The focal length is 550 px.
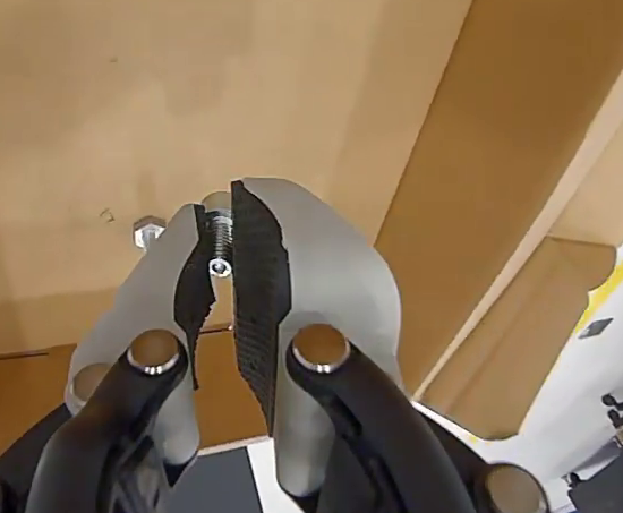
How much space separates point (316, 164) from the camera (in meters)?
0.235

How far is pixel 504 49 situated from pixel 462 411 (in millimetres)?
191

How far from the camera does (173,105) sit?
0.626ft

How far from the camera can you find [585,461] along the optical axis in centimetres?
417.0

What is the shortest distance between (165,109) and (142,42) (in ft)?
0.089

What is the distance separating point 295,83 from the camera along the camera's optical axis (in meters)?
0.201

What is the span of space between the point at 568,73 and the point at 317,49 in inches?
3.32

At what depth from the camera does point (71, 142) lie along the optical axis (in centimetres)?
18.7

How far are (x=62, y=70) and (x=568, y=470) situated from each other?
15.804 ft

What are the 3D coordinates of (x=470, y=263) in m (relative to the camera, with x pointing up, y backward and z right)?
(-0.003, -0.235, 0.065)

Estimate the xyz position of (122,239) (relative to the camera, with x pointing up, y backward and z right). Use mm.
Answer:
(7, -230, -83)

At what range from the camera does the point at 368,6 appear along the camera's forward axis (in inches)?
7.36

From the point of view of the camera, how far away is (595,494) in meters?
4.052

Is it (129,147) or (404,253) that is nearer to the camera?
(129,147)

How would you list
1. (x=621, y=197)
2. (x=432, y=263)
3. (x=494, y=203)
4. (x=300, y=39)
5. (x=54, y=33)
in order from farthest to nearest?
(x=621, y=197) → (x=432, y=263) → (x=494, y=203) → (x=300, y=39) → (x=54, y=33)

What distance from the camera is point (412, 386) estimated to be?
0.290m

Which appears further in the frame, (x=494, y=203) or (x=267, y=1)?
(x=494, y=203)
